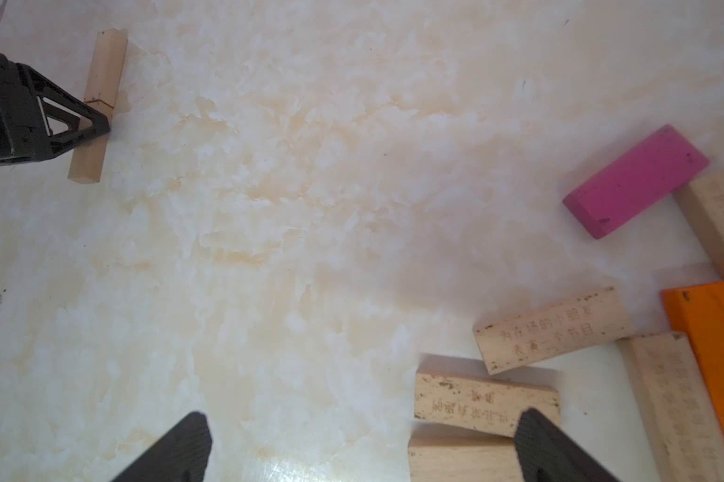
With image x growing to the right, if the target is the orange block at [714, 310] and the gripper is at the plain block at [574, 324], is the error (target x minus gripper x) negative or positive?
Positive
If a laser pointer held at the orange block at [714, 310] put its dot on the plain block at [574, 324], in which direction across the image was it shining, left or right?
Left
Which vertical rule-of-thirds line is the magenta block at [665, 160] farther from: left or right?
Left
